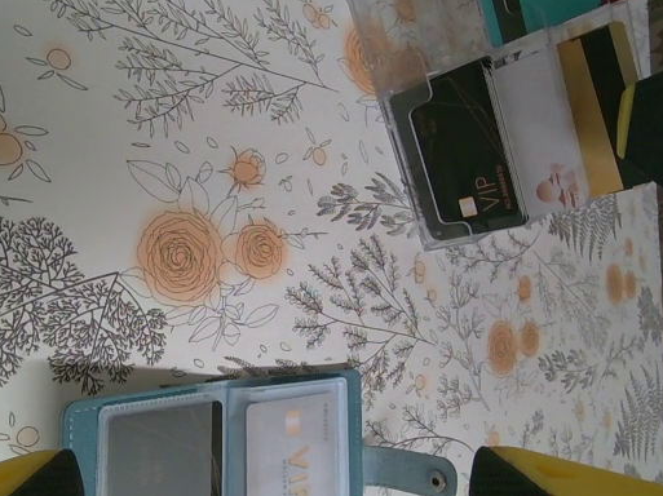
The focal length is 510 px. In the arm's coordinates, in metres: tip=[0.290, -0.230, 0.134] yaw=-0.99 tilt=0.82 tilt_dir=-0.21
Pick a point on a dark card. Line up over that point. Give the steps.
Dark card: at (158, 494)
Where the gripper would land: (97, 409)
Gap right in the picture: about 0.025 m
Gap up in the picture: about -0.034 m
Picture right, in the arm's axes = (cos(yaw), sin(yaw)) = (cos(-0.99), sin(-0.99)) = (0.549, -0.836)
Picture up, in the arm's axes = (-sin(yaw), cos(yaw)) = (0.836, 0.549)
Move = gap right * picture right + gap up * picture up = 0.025 * (0.549, -0.836) + (-0.034) * (0.836, 0.549) = (-0.015, -0.040) m
Target = tip + move = (0.290, -0.230) + (-0.015, -0.040) = (0.275, -0.270) m
Length of the move = sqrt((-0.015)^2 + (-0.040)^2) = 0.043 m
Already lined up (within 0.02 m)? 0.043 >= 0.02, so no
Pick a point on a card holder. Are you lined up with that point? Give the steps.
Card holder: at (222, 388)
Where the gripper would land: (97, 409)
Gap right in the picture: about 0.060 m
Gap up in the picture: about 0.002 m
Picture right, in the arm's axes = (cos(yaw), sin(yaw)) = (cos(-0.99), sin(-0.99)) = (0.549, -0.836)
Picture up, in the arm's axes = (-sin(yaw), cos(yaw)) = (0.836, 0.549)
Move = gap right * picture right + gap up * picture up = 0.060 * (0.549, -0.836) + 0.002 * (0.836, 0.549) = (0.035, -0.049) m
Target = tip + move = (0.290, -0.230) + (0.035, -0.049) = (0.325, -0.279) m
Length of the move = sqrt(0.035^2 + (-0.049)^2) = 0.060 m
Lined up (within 0.02 m)? 0.060 >= 0.02, so no
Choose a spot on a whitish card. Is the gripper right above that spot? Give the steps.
Whitish card: at (297, 482)
Where the gripper would land: (97, 409)
Gap right in the picture: about 0.097 m
Gap up in the picture: about -0.044 m
Picture right, in the arm's axes = (cos(yaw), sin(yaw)) = (cos(-0.99), sin(-0.99)) = (0.549, -0.836)
Picture up, in the arm's axes = (-sin(yaw), cos(yaw)) = (0.836, 0.549)
Move = gap right * picture right + gap up * picture up = 0.097 * (0.549, -0.836) + (-0.044) * (0.836, 0.549) = (0.016, -0.105) m
Target = tip + move = (0.290, -0.230) + (0.016, -0.105) = (0.306, -0.335) m
Length of the move = sqrt(0.016^2 + (-0.105)^2) = 0.106 m
Lined up (within 0.02 m)? 0.106 >= 0.02, so no
